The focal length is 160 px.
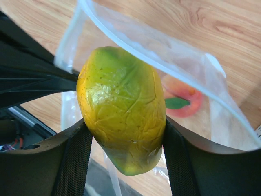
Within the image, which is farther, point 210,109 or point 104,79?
point 210,109

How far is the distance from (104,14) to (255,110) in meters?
0.34

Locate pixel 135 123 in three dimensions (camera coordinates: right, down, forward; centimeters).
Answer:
(0.4, 1.6, 9.6)

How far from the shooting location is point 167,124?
12.1 cm

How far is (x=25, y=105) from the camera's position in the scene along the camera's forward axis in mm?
392

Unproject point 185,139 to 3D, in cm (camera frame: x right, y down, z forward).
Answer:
(3.2, 2.3, 8.7)

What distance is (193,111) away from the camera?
0.972 ft

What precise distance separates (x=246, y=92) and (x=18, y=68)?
328mm

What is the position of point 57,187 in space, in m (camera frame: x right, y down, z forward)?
(-0.033, 0.042, 0.073)

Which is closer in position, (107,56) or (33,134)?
(107,56)

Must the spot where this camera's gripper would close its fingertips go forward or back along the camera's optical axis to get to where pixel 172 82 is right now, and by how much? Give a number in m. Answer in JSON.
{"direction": "forward", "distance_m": 0.148}

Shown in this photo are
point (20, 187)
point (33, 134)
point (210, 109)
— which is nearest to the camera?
point (20, 187)

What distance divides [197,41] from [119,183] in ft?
1.06

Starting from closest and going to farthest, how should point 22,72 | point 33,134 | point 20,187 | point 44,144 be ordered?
point 20,187 → point 44,144 → point 22,72 → point 33,134

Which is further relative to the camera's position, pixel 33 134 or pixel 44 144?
pixel 33 134

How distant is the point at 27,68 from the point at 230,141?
31.9 cm

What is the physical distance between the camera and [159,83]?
0.340ft

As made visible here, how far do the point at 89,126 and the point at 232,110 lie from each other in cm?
27.5

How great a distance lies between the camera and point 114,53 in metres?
0.10

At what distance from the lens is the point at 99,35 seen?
341mm

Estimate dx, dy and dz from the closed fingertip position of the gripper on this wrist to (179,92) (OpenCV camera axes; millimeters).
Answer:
(96, -30, 149)

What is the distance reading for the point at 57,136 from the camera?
9.2 cm

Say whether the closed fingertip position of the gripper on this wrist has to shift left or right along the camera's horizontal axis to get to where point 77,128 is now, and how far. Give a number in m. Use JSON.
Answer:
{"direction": "left", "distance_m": 0.034}

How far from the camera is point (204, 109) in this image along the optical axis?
29.2 centimetres

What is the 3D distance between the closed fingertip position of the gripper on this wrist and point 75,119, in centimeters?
24.2

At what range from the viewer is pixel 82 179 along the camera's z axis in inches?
4.25

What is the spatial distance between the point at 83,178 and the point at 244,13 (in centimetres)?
35.1
